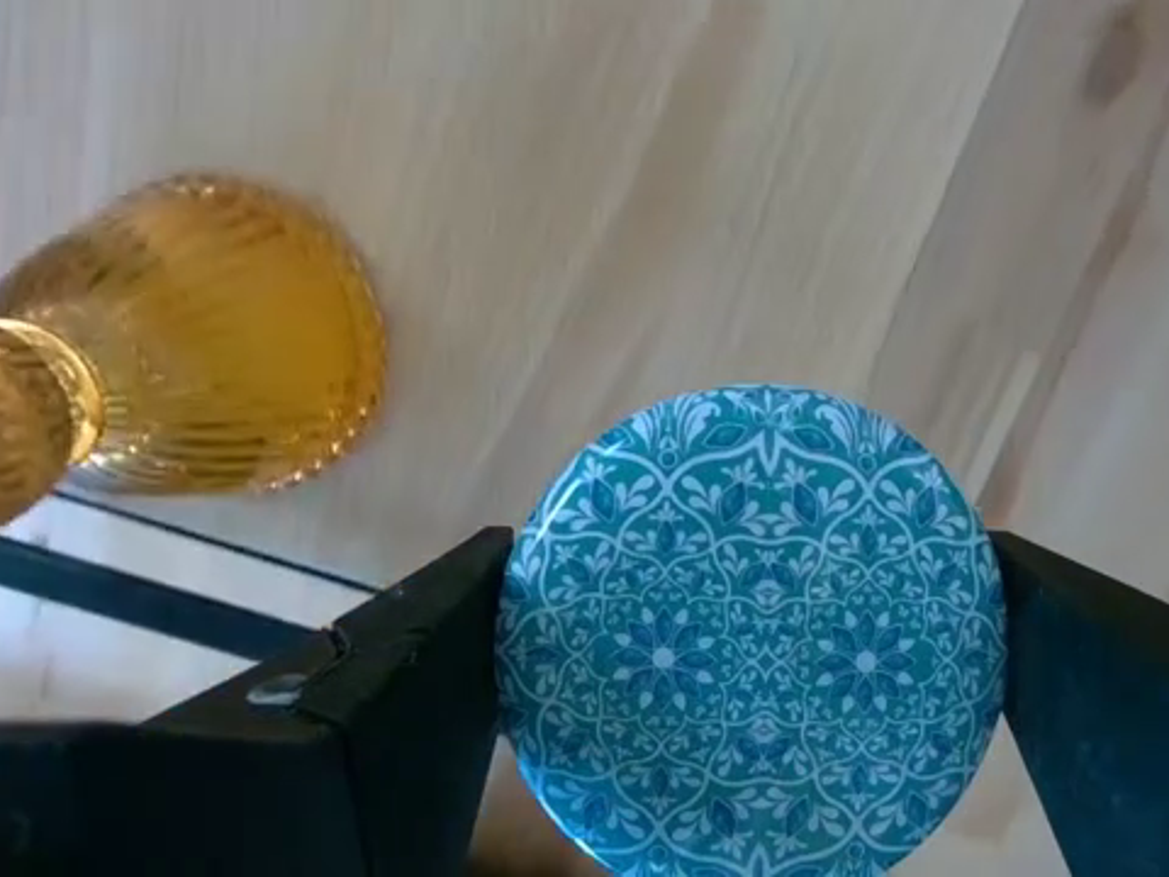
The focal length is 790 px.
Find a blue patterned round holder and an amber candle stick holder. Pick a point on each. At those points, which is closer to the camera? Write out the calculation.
Blue patterned round holder: at (751, 607), depth: about 8.7 cm
Amber candle stick holder: at (161, 366), depth: about 13.5 cm
Depths: 8.7 < 13.5
Closer to the camera: blue patterned round holder
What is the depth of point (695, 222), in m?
0.167
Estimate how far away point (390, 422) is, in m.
0.180
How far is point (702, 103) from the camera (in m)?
0.161
